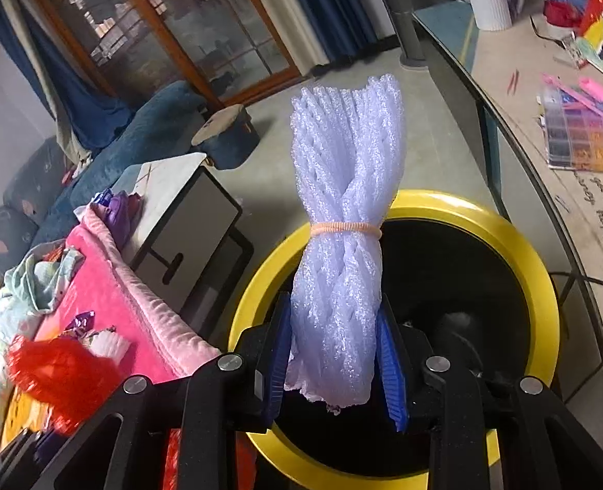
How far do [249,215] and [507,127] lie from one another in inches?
42.22

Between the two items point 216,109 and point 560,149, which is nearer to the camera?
point 560,149

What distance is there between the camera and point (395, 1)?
3.756 feet

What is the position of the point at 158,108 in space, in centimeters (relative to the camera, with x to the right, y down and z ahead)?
(-95.9, -86.6, 178.2)

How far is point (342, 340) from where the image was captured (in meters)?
0.10

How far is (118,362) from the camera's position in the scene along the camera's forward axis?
0.871ft

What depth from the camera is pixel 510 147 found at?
0.41m

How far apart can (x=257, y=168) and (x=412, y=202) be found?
1.32 metres

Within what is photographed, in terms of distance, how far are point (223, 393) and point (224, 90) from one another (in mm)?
2643

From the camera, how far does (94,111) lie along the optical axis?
6.584 ft

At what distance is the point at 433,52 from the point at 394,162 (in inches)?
33.52

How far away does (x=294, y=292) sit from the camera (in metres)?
0.12

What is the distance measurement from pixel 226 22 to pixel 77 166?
1.62 m

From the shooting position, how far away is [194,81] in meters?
2.12

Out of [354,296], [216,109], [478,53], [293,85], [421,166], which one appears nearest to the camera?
[354,296]

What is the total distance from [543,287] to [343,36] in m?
1.81

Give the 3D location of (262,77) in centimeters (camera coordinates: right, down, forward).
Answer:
(-32.4, -127.1, 216.7)

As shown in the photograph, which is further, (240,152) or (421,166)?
(240,152)

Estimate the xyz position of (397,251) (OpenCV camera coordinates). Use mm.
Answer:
(100, 8, 318)

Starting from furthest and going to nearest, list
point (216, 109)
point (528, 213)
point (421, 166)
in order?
1. point (216, 109)
2. point (421, 166)
3. point (528, 213)

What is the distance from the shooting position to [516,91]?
39.3 cm

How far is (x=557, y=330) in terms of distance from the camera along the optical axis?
15.2 centimetres
